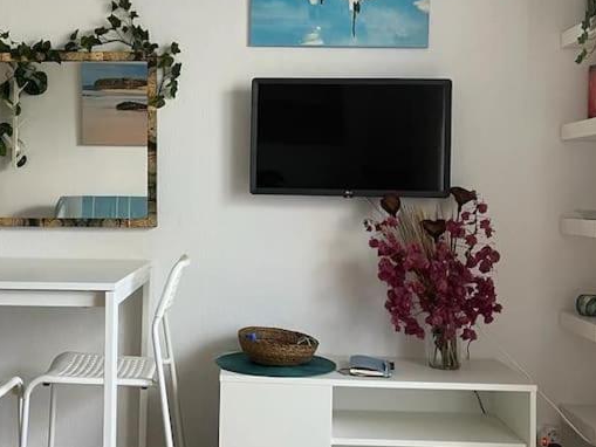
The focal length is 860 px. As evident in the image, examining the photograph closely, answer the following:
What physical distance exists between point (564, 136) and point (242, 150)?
3.82 ft

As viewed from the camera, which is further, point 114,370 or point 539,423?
point 539,423

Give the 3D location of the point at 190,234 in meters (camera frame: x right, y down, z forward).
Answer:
(-0.41, 0.04, 3.21)

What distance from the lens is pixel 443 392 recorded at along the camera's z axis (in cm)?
323

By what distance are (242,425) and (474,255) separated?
3.33 feet

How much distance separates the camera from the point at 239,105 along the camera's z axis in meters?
3.20

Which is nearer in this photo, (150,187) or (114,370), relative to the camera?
(114,370)

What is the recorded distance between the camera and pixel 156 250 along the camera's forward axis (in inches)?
126

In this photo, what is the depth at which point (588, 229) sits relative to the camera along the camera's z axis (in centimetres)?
300

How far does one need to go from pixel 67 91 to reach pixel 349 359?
4.71 feet

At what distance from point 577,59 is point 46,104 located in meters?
1.91

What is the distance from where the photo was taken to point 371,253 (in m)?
3.25

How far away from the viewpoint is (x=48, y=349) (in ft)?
10.5

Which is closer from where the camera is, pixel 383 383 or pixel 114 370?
pixel 114 370

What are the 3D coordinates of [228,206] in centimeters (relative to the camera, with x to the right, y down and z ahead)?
(-26, -6, 322)

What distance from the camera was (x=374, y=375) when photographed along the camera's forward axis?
2.87m

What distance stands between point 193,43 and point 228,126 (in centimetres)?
34

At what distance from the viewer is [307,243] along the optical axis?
3.23 metres

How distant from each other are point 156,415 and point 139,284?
59 cm

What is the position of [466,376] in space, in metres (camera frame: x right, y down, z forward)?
(0.55, 0.50, 2.95)

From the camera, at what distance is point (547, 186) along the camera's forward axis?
325 centimetres
